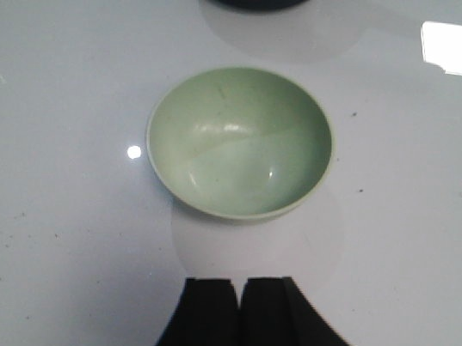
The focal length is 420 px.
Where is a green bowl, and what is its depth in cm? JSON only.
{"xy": [240, 143], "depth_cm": 36.7}
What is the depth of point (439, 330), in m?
0.300
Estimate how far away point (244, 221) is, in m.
0.303
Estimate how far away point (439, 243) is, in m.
0.330
